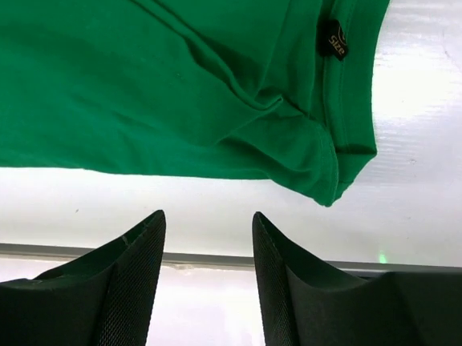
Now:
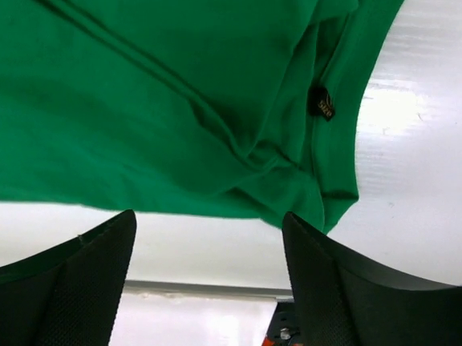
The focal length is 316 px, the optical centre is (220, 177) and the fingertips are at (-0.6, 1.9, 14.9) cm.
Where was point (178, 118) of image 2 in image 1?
[175, 62]
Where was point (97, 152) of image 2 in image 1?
[93, 105]
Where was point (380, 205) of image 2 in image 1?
[401, 162]
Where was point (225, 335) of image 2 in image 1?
[240, 313]
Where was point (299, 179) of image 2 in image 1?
[310, 128]
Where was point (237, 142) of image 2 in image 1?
[238, 83]
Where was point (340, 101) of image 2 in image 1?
[354, 37]
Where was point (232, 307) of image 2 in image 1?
[245, 279]
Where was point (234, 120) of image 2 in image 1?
[235, 62]
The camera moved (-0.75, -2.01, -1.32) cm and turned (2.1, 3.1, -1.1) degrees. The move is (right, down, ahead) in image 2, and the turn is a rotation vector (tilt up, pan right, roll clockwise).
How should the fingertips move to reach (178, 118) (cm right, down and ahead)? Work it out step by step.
In image 1: (175, 62)
Lens distortion: small
Without the rotation = (175, 62) rotated by (-2.1, -3.1, 1.1) degrees = (160, 73)
Shift in y = 73 - 118 = -45 px
Pixels from centre = 73 - 177 = -104 px
Depth = (focal length * move down - pixels from centre * move ahead) / shift = (316 * (-2.01) - (-104) * (-1.32)) / (-45) = (-635.16 - 137.28) / (-45) = -772.44 / (-45) = 17.2 cm
Right of the camera = (x - centre x) * depth / focal length = (178 - 220) * 17.2 / 316 = -2.3 cm
Down from the camera = (y - centre y) * depth / focal length = (118 - 177) * 17.2 / 316 = -3.2 cm
From the fingertips = (right, down, depth) - fingertips = (-2.3, -3.2, 17.2) - (-0.6, 1.9, 14.9) = (-1.7, -5.1, 2.3) cm
Is that point where the fingertips would close? no
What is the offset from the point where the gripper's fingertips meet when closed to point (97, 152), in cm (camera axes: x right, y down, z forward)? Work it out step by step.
In image 1: (93, 105)
Lens distortion: small
Without the rotation = (93, 105) rotated by (-2.1, -3.1, 1.1) degrees = (75, 113)
Shift in y = 113 - 152 = -39 px
Pixels from centre = 113 - 177 = -64 px
Depth = (focal length * move down - pixels from centre * move ahead) / shift = (316 * (-2.01) - (-64) * (-1.32)) / (-39) = (-635.16 - 84.48) / (-39) = -719.64 / (-39) = 18.5 cm
Right of the camera = (x - centre x) * depth / focal length = (97 - 220) * 18.5 / 316 = -7.2 cm
Down from the camera = (y - centre y) * depth / focal length = (152 - 177) * 18.5 / 316 = -1.5 cm
From the fingertips = (right, down, depth) - fingertips = (-7.2, -1.5, 18.5) - (-0.6, 1.9, 14.9) = (-6.6, -3.4, 3.6) cm
Is that point where the fingertips would close? no
